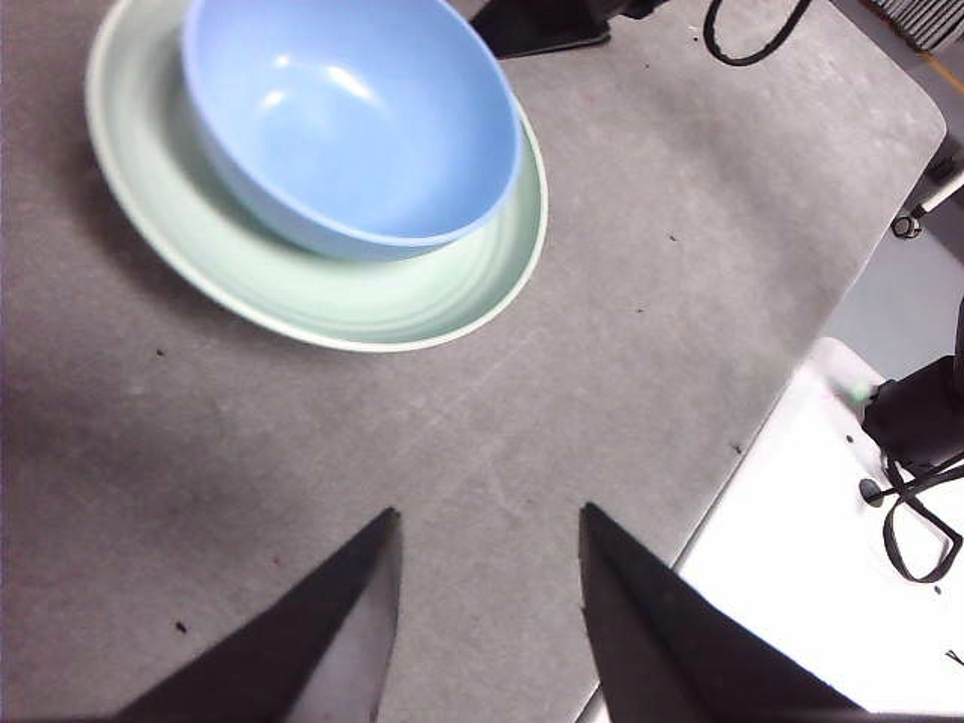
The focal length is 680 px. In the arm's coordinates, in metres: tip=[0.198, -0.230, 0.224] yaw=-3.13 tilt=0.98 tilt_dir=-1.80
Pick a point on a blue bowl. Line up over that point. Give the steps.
Blue bowl: at (359, 124)
Going straight down, the gripper lands at: (335, 690)
Gap right in the picture ≈ -0.030 m, after correcting for the viewing angle (in raw pixels, the point is right of the landing spot)
Gap up in the picture ≈ 0.267 m
Picture right, in the arm's axes = (cos(yaw), sin(yaw)) = (cos(-3.13), sin(-3.13)) = (-1.000, -0.012)
Picture up, in the arm's axes = (-sin(yaw), cos(yaw)) = (0.012, -1.000)
Move = gap right × picture right + gap up × picture up = -0.030 × (-1.000, -0.012) + 0.267 × (0.012, -1.000) = (0.033, -0.267) m
Goal = tip + move = (0.198, -0.230) + (0.033, -0.267) = (0.231, -0.497) m
Length of the move = √(0.033² + (-0.267)²) = 0.269 m
Lined up already (within 0.02 m)? 0.269 ≥ 0.02, so no
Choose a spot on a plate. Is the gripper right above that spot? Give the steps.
Plate: at (419, 302)
Going straight down, the gripper lands at: (335, 690)
Gap right in the picture ≈ 0.018 m
Gap up in the picture ≈ 0.189 m
Picture right, in the arm's axes = (cos(yaw), sin(yaw)) = (cos(-3.13), sin(-3.13)) = (-1.000, -0.012)
Picture up, in the arm's axes = (-sin(yaw), cos(yaw)) = (0.012, -1.000)
Move = gap right × picture right + gap up × picture up = 0.018 × (-1.000, -0.012) + 0.189 × (0.012, -1.000) = (-0.016, -0.189) m
Goal = tip + move = (0.198, -0.230) + (-0.016, -0.189) = (0.182, -0.419) m
Length of the move = √((-0.016)² + (-0.189)²) = 0.190 m
Lined up (within 0.02 m)? 0.190 ≥ 0.02, so no
